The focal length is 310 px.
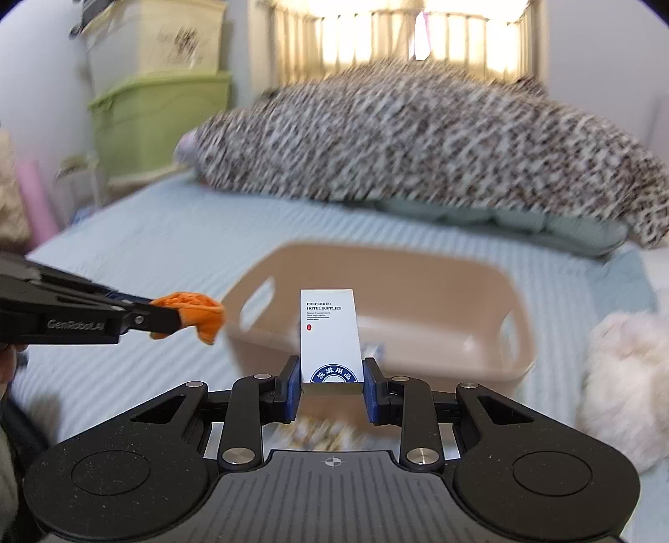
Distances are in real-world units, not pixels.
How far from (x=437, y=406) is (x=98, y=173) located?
1483 millimetres

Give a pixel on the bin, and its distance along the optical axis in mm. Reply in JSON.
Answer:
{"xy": [418, 271], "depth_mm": 389}

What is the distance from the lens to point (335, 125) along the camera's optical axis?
2.358 ft

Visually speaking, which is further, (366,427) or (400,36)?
(400,36)

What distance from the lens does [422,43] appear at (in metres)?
1.415

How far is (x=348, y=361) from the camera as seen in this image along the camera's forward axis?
0.124 m

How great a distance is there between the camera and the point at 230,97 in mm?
1394

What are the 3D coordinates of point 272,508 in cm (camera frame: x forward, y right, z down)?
(4.3, -1.0, 3.7)

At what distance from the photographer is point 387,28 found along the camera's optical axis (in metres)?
1.414

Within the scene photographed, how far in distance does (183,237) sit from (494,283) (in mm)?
655

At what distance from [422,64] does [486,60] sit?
560 millimetres

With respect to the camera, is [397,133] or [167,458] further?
[397,133]

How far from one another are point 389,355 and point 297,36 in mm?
2045

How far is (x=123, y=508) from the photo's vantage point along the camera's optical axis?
35 millimetres

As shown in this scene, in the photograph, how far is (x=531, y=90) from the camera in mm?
892

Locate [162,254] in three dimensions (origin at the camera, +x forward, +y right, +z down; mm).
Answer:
(611, -378, -87)

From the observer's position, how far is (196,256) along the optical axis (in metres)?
0.595
